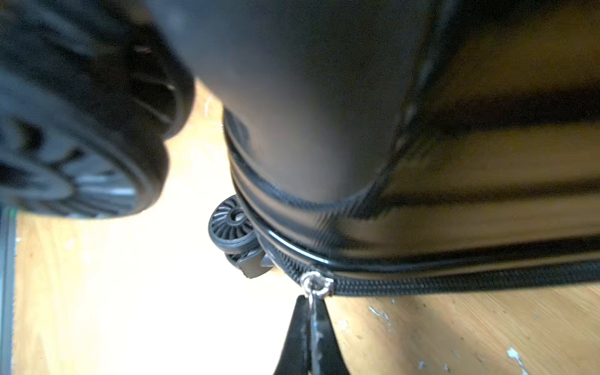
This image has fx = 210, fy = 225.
<question>Camera distance of the wheel at (231, 224) in cm?</question>
<answer>15.3</answer>
<question>Now determine: the point at (150, 285) or the point at (497, 306), which is farther from the camera?</question>
<answer>point at (150, 285)</answer>
<question>Tell me if the point at (54, 251) is farther away than the point at (339, 291).</question>
<answer>yes</answer>
<question>Tell me by how much the point at (127, 273) is farther from the camera than the point at (287, 295). Report lengths in cm.</question>
<answer>2.8</answer>
